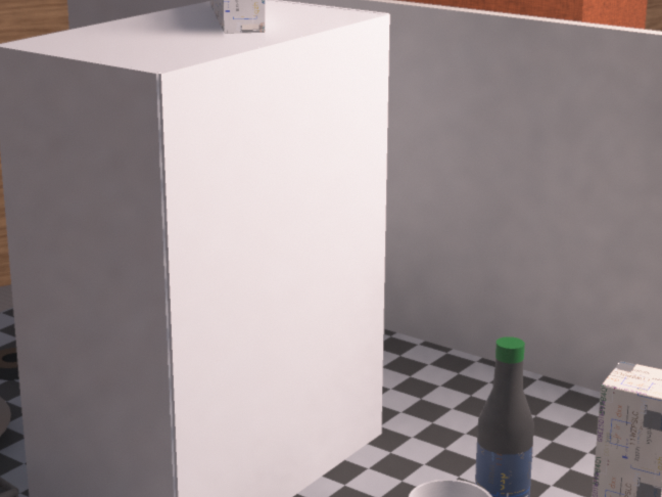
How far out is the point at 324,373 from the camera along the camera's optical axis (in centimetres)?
150.4

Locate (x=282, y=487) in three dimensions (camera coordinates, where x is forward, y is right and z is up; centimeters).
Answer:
(147.9, -5.6, -27.4)

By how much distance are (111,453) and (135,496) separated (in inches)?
2.03

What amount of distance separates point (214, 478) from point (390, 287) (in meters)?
0.631

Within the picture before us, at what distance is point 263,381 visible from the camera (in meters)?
1.403

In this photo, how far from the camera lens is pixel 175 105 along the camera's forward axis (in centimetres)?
119.2

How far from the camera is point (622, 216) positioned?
5.473ft

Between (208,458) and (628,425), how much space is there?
432 mm

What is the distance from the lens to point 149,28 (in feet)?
4.529

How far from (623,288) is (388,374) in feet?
1.137

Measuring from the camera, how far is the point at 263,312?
1377 mm

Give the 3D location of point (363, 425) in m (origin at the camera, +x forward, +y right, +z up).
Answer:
(1.605, 0.040, -0.221)

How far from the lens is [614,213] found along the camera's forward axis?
1674 millimetres

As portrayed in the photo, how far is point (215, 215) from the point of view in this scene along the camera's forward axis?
4.181ft

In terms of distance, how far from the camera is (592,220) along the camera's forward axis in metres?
1.696

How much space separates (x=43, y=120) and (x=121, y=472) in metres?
0.380

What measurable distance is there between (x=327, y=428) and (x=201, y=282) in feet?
1.108

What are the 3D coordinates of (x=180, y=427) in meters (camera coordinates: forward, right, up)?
(1.298, -0.152, -0.181)
